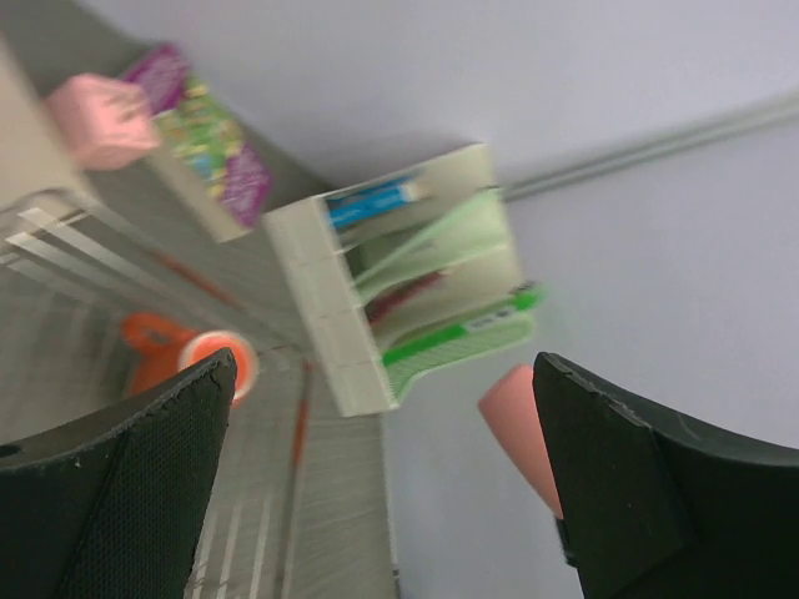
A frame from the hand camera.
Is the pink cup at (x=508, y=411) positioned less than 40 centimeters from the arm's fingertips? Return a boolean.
true
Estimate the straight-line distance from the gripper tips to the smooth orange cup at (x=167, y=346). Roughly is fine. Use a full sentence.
The Euclidean distance from the gripper fingertips to the smooth orange cup at (x=167, y=346) is 31 centimeters.
